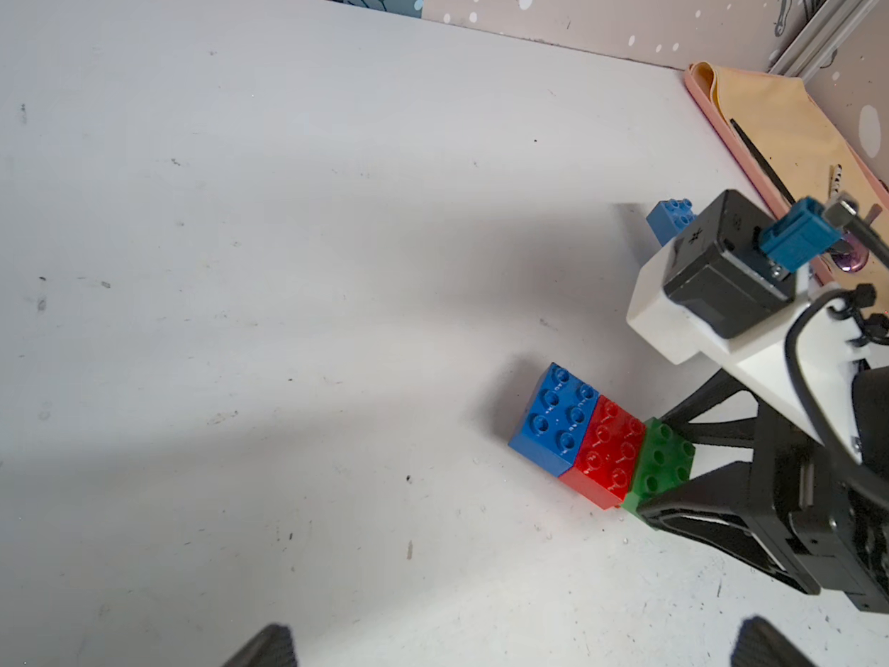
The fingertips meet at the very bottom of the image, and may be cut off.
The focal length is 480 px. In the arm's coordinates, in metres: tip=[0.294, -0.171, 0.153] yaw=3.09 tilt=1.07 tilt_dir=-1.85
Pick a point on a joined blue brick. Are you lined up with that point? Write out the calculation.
Joined blue brick: at (558, 416)
Spot straight below the gripper: (385, 666)
Gap right in the picture ≈ 0.072 m
Gap up in the picture ≈ 0.111 m
Picture right, in the arm's axes = (cos(yaw), sin(yaw)) = (cos(3.09), sin(3.09)) = (-0.999, 0.052)
Picture up, in the arm's axes = (-sin(yaw), cos(yaw)) = (-0.052, -0.999)
Move = gap right × picture right + gap up × picture up = 0.072 × (-0.999, 0.052) + 0.111 × (-0.052, -0.999) = (-0.078, -0.107) m
New position = tip + move = (0.294, -0.171) + (-0.078, -0.107) = (0.216, -0.278) m
Distance to move = √((-0.078)² + (-0.107)²) = 0.132 m
Lined up (within 0.02 m)? 0.132 ≥ 0.02, so no
